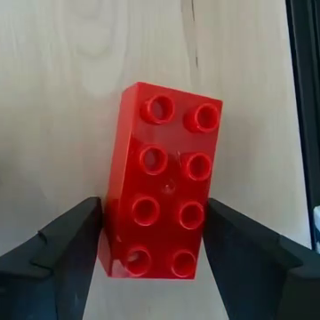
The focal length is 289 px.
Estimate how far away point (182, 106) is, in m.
0.09
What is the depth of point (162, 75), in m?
0.10
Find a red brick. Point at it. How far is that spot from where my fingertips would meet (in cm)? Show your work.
Where the fingertips would meet: at (154, 213), depth ≈ 11.0 cm
Red brick: at (165, 181), depth ≈ 9.0 cm
Ahead = object depth - fingertip depth = 9.0 - 11.0 = -2.0 cm
Right of the fingertips ≈ 0.2 cm
Down from the fingertips ≈ -1.3 cm
Straight-line distance = √(ahead² + right² + down²) = √((-2.0)² + 0.2² + (-1.3)²) = 2.4 cm
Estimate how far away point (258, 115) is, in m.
0.11
